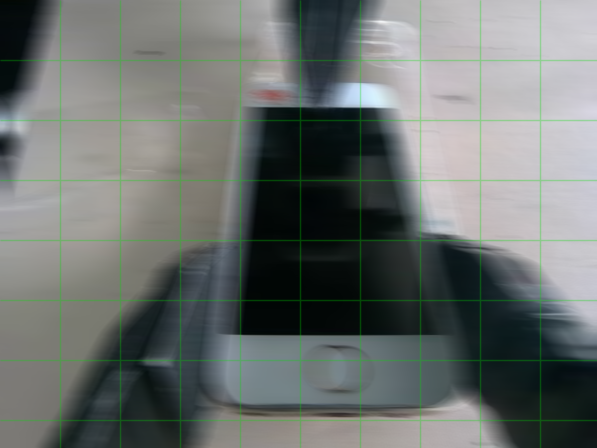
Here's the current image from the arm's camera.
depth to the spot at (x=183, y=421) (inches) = 2.6
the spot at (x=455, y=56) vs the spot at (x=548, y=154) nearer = spot at (x=548, y=154)
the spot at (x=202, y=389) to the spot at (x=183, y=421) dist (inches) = 0.4
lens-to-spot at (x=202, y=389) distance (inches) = 3.0
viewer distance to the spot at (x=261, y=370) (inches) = 3.1
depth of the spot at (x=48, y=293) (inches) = 4.5
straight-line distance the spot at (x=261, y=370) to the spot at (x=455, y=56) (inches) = 6.4
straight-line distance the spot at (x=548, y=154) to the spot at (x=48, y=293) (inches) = 7.2
